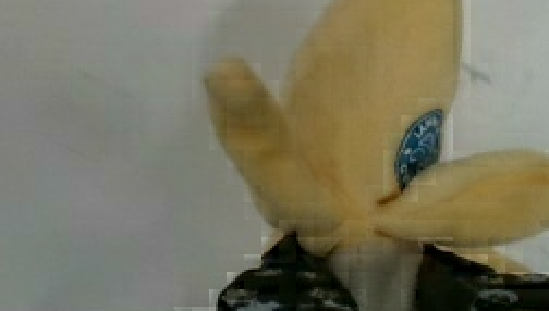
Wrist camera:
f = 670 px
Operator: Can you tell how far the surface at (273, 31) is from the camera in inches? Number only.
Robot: 8.1
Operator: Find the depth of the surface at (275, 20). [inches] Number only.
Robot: 8.1
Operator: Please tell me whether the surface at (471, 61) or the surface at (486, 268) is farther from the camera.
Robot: surface at (471, 61)
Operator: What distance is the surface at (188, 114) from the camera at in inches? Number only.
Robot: 8.1
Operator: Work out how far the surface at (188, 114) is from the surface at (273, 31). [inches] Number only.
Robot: 1.4
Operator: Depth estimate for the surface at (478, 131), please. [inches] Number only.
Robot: 8.3
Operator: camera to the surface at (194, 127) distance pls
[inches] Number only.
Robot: 8.1
